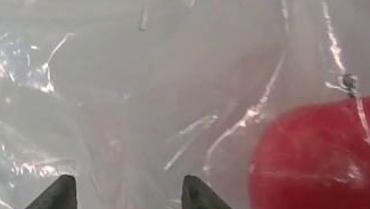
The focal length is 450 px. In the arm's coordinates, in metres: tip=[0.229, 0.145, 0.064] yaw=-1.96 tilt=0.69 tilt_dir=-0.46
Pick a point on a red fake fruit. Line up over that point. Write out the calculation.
Red fake fruit: at (358, 185)
Going straight down, the gripper lands at: (121, 148)
Gap right in the picture ≈ 0.073 m
Gap up in the picture ≈ 0.002 m
Picture right, in the arm's axes = (cos(yaw), sin(yaw)) = (cos(-1.96), sin(-1.96)) = (-0.379, -0.925)
Picture up, in the arm's axes = (-sin(yaw), cos(yaw)) = (0.925, -0.379)
Move = gap right × picture right + gap up × picture up = 0.073 × (-0.379, -0.925) + 0.002 × (0.925, -0.379) = (-0.026, -0.068) m
Goal = tip + move = (0.229, 0.145) + (-0.026, -0.068) = (0.203, 0.077) m
Distance to move = √((-0.026)² + (-0.068)²) = 0.073 m
Already lined up (within 0.02 m)? 0.073 ≥ 0.02, so no
